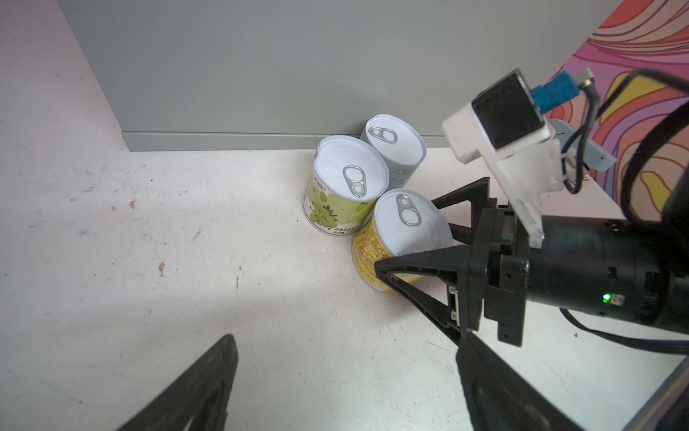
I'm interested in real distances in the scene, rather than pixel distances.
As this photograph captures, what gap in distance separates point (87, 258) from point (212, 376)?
17.8 cm

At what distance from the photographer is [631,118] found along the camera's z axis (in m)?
0.512

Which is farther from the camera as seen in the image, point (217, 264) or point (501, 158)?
point (217, 264)

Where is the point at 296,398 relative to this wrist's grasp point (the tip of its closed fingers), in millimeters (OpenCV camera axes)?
(-35, 74, 78)

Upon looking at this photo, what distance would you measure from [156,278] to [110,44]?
0.520ft

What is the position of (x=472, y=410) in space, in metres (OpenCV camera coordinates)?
(0.044, 0.065, 0.084)

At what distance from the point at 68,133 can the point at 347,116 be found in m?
0.269

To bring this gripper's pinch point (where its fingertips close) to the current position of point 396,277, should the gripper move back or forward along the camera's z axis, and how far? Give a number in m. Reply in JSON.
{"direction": "forward", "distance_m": 0.100}

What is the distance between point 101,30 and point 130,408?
0.227 m

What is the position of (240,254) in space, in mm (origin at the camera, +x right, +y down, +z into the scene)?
(-94, 35, 213)

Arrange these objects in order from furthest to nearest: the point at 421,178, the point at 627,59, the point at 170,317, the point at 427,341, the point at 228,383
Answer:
the point at 627,59 → the point at 421,178 → the point at 427,341 → the point at 170,317 → the point at 228,383

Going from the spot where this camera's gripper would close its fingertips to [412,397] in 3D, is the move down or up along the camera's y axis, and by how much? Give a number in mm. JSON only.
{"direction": "down", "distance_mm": 90}

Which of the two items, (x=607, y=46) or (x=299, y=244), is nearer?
(x=299, y=244)

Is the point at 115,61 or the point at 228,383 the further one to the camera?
the point at 115,61

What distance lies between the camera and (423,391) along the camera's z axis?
0.200 m

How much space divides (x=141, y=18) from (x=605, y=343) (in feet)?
1.779

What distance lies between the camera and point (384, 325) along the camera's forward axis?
0.219 meters

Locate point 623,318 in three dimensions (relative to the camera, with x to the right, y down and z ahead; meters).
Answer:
(0.161, 0.058, 0.140)

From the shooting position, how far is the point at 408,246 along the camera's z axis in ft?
0.646

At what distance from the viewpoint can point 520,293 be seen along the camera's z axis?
0.139m

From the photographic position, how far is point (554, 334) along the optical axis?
27.4 centimetres

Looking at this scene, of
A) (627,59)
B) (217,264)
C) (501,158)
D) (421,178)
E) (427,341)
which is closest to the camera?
(501,158)

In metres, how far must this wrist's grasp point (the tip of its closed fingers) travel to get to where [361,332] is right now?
0.125

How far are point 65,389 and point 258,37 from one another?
0.252 meters

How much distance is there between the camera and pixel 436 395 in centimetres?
20.2

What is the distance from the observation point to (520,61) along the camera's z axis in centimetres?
31.2

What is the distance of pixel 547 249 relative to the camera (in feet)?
0.491
